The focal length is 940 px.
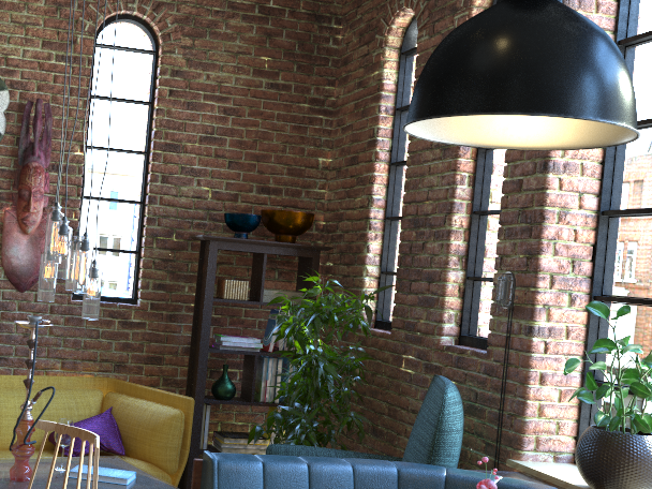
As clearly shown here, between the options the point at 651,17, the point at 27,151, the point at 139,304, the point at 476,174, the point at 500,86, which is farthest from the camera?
the point at 139,304

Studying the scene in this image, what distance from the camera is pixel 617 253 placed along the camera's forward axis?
3.99 metres

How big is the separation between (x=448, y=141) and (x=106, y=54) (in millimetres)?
3676

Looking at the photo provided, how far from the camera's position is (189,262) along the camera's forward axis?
5813 millimetres

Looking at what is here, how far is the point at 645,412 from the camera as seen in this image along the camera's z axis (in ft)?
12.3

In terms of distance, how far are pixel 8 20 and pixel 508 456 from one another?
12.0 feet

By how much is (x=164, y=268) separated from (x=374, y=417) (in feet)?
5.18

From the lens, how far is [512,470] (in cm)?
397

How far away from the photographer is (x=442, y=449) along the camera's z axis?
3.82 metres

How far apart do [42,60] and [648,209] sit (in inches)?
136

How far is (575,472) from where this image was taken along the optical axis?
3.82 m

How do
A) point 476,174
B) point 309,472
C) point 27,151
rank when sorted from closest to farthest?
point 309,472
point 476,174
point 27,151

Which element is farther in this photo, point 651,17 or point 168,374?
point 168,374

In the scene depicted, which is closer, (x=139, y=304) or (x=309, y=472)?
(x=309, y=472)

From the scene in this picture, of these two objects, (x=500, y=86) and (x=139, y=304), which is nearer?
(x=500, y=86)

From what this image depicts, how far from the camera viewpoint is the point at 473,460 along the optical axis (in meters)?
4.24

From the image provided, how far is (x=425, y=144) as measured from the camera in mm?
4947

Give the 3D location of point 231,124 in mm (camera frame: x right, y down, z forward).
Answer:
(-593, -745, 5904)

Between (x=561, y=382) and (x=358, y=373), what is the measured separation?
1.18 meters

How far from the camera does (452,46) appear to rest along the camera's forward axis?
2.25 meters

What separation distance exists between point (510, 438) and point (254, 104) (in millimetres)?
2833

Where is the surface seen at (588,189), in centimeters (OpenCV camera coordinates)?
(103, -22, 404)

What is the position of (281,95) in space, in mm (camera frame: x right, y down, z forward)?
(-288, -934, 6023)
